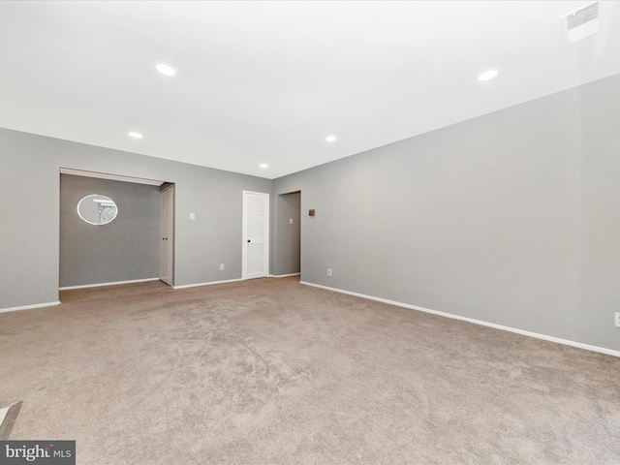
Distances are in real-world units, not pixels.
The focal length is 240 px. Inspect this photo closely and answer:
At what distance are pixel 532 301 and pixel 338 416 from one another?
101 inches

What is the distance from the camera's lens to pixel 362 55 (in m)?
2.02

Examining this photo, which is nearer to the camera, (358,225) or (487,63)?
(487,63)

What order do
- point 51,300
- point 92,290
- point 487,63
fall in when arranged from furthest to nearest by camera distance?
point 92,290 > point 51,300 > point 487,63

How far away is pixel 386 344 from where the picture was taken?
2.53m

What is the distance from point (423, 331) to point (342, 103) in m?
2.79

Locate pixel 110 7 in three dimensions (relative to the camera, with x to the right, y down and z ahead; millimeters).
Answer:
(-1314, -1487, 1608)

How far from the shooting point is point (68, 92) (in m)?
2.57

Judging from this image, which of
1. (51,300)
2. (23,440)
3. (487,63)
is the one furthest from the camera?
(51,300)

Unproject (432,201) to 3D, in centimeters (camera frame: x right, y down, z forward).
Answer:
(175, -44, 348)

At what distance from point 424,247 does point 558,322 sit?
1.54 m

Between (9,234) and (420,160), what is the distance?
606 centimetres

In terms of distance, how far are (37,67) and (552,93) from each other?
16.5ft

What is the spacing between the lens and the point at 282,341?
2.58 meters

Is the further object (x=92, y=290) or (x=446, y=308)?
(x=92, y=290)

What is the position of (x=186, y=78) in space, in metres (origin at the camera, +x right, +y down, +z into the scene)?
(-1.18, -1.47, 2.33)

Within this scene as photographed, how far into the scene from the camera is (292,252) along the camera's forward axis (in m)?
6.75

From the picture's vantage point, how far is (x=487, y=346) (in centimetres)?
247

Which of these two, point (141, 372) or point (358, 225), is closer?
point (141, 372)

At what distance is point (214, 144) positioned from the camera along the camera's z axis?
13.2ft

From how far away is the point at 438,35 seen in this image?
1.82 metres

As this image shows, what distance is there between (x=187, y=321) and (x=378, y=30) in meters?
3.64

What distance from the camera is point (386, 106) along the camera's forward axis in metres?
2.81
